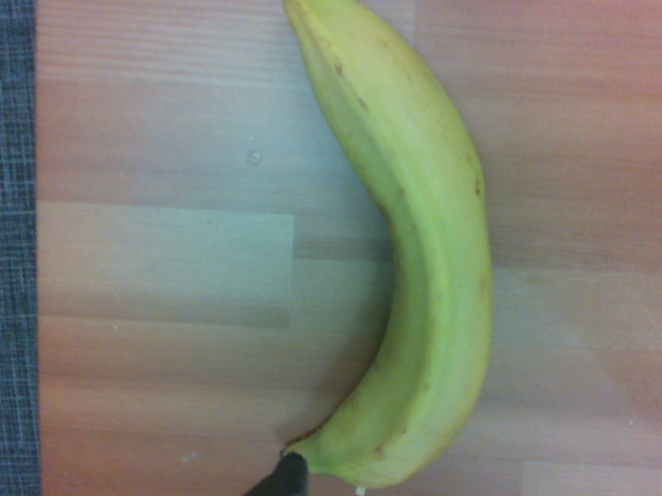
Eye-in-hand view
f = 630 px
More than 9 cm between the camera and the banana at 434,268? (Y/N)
Y
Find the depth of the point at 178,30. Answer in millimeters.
around 215 mm
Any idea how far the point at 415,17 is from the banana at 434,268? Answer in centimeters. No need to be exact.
around 9 cm
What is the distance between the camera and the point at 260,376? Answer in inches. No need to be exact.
around 9 in
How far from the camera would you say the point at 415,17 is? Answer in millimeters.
around 211 mm
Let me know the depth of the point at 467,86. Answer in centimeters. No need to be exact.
around 21 cm
